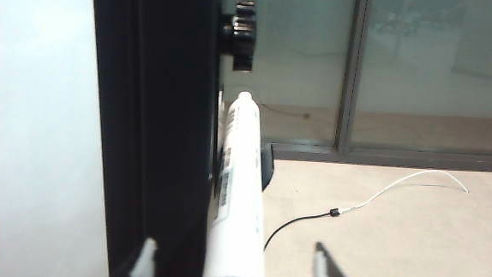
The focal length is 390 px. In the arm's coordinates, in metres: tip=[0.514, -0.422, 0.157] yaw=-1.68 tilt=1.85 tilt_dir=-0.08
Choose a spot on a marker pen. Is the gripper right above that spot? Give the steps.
Marker pen: pixel (235, 200)
Spot straight below the gripper: (233, 250)
Offset right in the picture: about -0.002 m
Offset up in the picture: about 0.020 m
Picture right, in the arm's axes = (cos(yaw), sin(yaw)) = (cos(-1.68), sin(-1.68)) = (-0.109, -0.994)
Picture up, in the arm's axes = (-sin(yaw), cos(yaw)) = (0.994, -0.109)
Move = offset right * picture right + offset up * picture up = -0.002 * (-0.109, -0.994) + 0.020 * (0.994, -0.109) = (0.020, 0.000) m
Goal = tip + move = (0.514, -0.422) + (0.020, 0.000) = (0.534, -0.422) m
Length of the move = sqrt(0.020^2 + 0.000^2) = 0.02000 m
Lined up (within 0.02 m)? 0.02000 >= 0.02, so no
